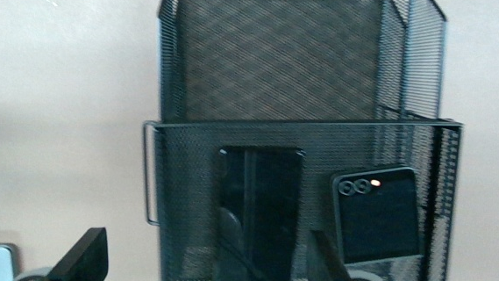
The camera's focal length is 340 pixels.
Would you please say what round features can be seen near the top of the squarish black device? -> It has two round camera lenses side by side near its top.
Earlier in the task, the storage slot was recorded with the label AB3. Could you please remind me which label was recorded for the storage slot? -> The storage slot was recorded with the label AB3.
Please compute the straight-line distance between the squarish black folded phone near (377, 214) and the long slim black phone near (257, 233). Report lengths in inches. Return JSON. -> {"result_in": 4.1}
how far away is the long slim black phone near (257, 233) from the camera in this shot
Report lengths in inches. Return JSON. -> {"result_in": 11.6}
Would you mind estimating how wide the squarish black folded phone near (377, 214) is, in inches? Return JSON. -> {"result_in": 2.8}
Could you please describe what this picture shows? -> A black wire-mesh basket on a pale surface holds a long black phone and a squarish black phone with two camera lenses, with dark gripper fingers at the bottom edge.
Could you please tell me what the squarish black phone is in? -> A black mesh basket
